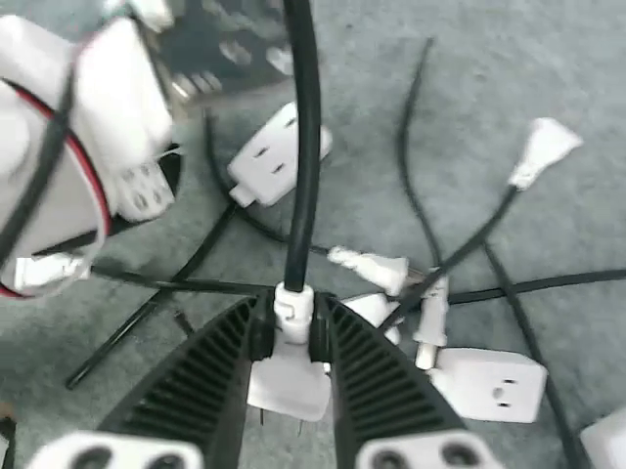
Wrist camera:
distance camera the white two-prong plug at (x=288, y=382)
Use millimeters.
Around 122 mm.
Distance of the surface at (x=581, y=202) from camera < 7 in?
Nope.
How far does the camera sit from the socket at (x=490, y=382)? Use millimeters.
Estimated at 210 mm.
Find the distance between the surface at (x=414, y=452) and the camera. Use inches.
2.9 in.
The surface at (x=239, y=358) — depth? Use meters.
About 0.101 m from the camera.
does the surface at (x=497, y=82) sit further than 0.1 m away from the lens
Yep.
